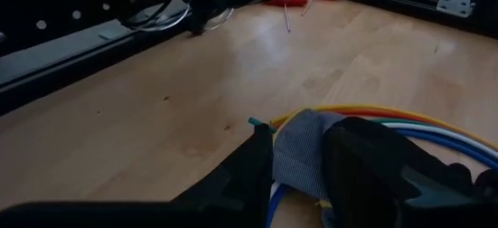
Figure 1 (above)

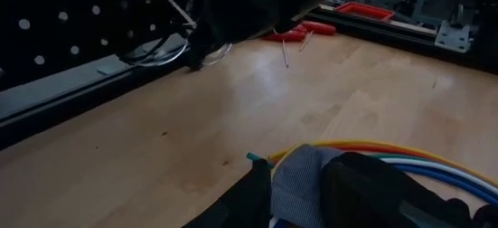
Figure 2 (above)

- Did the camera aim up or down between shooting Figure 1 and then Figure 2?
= up
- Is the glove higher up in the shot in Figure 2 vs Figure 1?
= no
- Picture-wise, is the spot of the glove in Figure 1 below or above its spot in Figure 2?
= above
